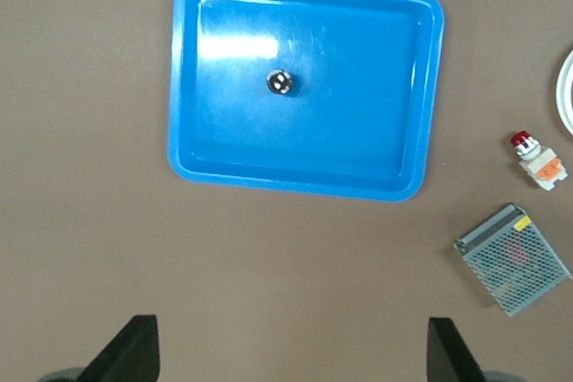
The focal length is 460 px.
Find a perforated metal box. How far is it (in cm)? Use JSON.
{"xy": [513, 259], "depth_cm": 60.0}
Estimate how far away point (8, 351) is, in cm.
68.0
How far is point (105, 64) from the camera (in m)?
0.605
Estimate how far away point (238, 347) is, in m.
0.672
